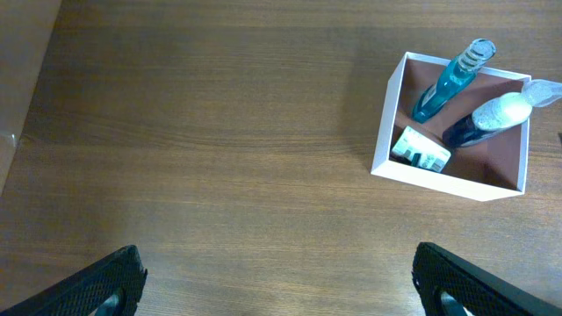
By how much, and which way, is the white plastic bottle seen at (504, 112) off to the side of the gripper? (Unit: inches) Number only. Use signs: + is right.
Answer:
+12.1
left/right + up/down from the gripper's centerline to the blue bottle seen at (457, 75)
(Unit: inches) Number only. Positive means right and up.
Answer:
[+9.7, +0.1]
What forward distance along the gripper's axis separates the fingertips from the blue bottle seen at (457, 75)? (Unit: inches) Number only.
Answer:
13.3
